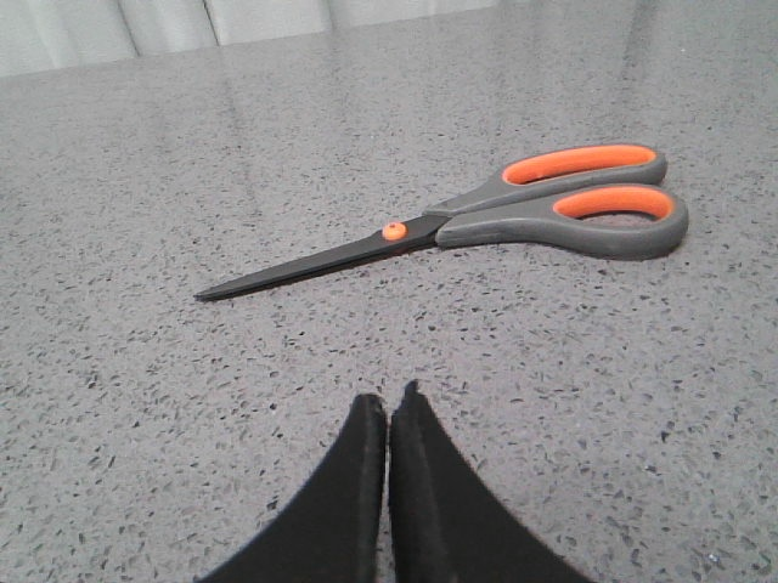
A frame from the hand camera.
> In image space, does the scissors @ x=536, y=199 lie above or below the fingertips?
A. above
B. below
A. above
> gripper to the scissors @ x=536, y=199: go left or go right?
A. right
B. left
A. right
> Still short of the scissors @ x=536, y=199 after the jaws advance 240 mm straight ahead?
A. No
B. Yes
A. No
